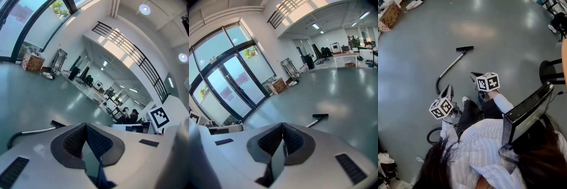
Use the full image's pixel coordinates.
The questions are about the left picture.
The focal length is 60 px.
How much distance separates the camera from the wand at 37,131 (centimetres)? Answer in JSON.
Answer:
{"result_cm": 48}
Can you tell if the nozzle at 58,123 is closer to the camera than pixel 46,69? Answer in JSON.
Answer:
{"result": true}
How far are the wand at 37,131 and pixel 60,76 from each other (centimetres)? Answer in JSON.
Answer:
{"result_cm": 266}
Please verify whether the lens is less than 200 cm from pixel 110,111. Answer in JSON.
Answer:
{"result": false}
